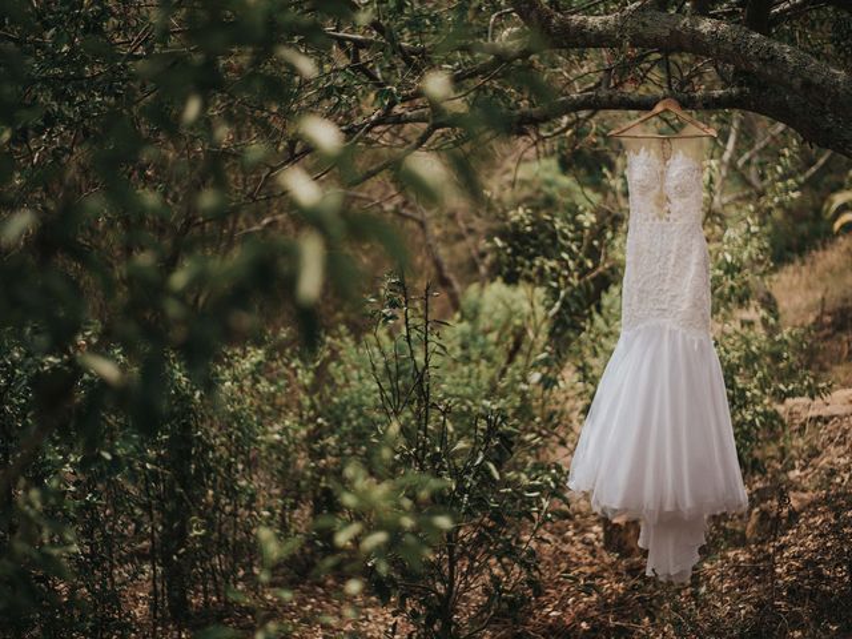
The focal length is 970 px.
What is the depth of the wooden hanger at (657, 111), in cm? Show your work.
Edges: (609, 133), (716, 132)
Real size ≈ 34.4 cm
Size in the image = sqrt((716 - 609)^2 + (133 - 132)^2) = 107 px
Depth = focal length * real size / size in the image = 970 * 34.4 / 107 = 311.9 cm
